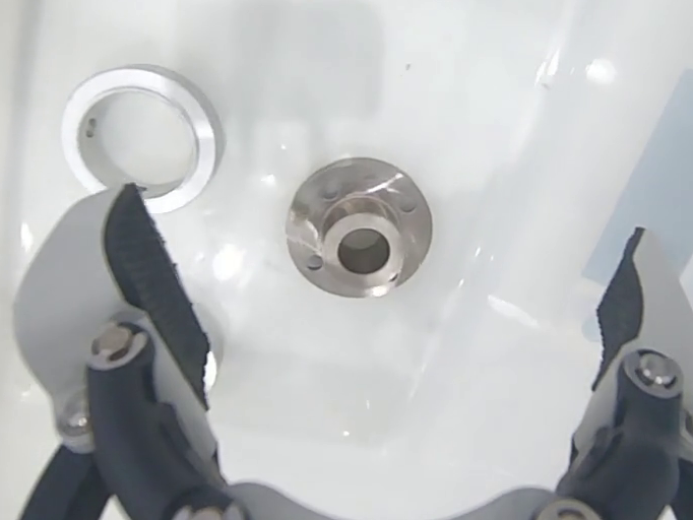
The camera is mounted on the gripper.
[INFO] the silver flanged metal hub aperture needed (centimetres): 5.7
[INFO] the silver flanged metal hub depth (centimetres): 19.0
